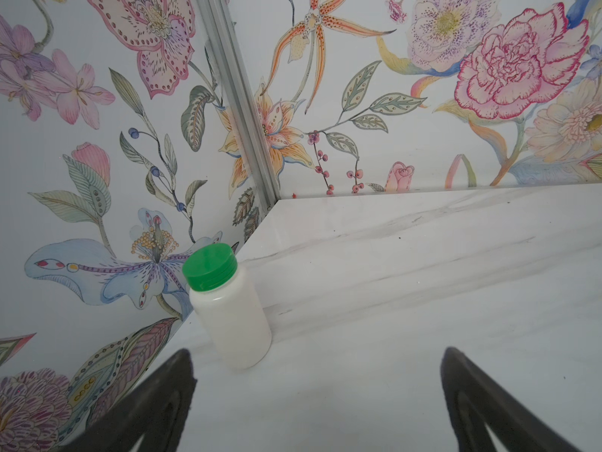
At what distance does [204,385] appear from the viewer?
0.244m

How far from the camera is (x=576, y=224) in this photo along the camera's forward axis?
0.929ft

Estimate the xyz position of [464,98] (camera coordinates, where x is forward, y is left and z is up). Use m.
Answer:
(0.384, -0.263, 0.190)

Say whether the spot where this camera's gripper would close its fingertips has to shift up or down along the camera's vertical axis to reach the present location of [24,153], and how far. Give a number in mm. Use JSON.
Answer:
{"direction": "up", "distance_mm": 108}

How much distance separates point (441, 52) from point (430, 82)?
39 millimetres

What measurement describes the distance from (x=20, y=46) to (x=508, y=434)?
1.289ft

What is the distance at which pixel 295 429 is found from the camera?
19.5cm

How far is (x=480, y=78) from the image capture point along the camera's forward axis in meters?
0.365

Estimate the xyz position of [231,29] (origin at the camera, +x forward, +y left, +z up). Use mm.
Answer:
(436, 116, 315)

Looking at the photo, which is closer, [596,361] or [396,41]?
[596,361]

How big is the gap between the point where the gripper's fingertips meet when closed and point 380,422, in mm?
133

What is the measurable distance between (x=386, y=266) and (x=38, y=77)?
390 mm

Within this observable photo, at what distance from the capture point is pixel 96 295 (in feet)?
0.955

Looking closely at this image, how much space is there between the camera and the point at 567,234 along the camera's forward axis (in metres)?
0.275

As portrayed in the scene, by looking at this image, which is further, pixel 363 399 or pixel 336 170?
pixel 336 170

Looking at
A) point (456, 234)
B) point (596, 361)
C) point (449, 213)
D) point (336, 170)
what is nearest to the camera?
point (596, 361)

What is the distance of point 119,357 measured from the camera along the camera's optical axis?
312mm

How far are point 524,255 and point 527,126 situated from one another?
23.4cm

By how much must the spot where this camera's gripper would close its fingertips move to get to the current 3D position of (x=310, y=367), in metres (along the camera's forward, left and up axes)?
(0.135, -0.003, -0.070)

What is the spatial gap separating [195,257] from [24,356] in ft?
0.582

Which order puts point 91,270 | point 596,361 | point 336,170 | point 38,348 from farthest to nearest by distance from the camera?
1. point 336,170
2. point 91,270
3. point 38,348
4. point 596,361

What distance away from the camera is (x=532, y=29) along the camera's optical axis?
1.055 feet

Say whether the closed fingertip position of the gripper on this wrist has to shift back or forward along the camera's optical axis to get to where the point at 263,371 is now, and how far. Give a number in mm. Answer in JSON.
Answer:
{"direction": "forward", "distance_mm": 144}

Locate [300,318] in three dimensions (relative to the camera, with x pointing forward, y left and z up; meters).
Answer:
(0.276, 0.000, -0.093)

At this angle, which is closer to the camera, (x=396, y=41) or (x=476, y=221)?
(x=476, y=221)

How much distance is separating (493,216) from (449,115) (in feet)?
0.574

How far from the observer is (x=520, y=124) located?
1.228 ft
